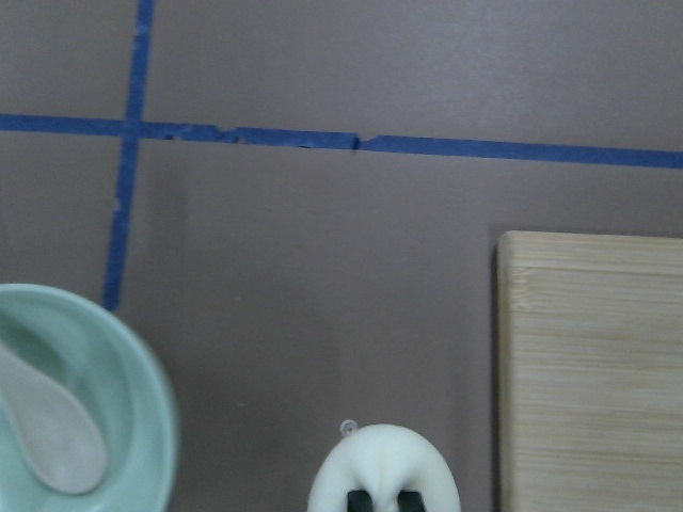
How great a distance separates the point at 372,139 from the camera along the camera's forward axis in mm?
279

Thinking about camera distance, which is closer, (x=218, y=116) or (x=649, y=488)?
(x=649, y=488)

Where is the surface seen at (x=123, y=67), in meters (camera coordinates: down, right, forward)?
(-0.109, -0.128, 0.287)

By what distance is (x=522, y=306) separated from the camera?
24.9 cm

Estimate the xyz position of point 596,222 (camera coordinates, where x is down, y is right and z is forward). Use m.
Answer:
(-0.018, 0.139, 0.271)

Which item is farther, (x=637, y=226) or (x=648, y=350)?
(x=637, y=226)

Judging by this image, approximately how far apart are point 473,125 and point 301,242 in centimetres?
11.8

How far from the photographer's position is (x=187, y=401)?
10.11 inches

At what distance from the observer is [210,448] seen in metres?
0.25

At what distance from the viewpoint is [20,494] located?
0.23m

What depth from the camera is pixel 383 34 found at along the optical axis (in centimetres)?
29.0

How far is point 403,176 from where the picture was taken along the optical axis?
0.905 feet

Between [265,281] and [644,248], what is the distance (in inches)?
7.80

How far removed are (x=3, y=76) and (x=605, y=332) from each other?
36.1 cm

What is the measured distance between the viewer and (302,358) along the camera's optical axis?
0.854 ft

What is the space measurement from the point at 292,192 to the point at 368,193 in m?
0.04

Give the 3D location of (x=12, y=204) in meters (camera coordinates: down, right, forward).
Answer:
(-0.028, -0.184, 0.274)

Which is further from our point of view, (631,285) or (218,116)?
(218,116)

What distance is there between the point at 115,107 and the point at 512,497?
0.29 m

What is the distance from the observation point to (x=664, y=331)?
24.6cm

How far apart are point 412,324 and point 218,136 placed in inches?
5.95
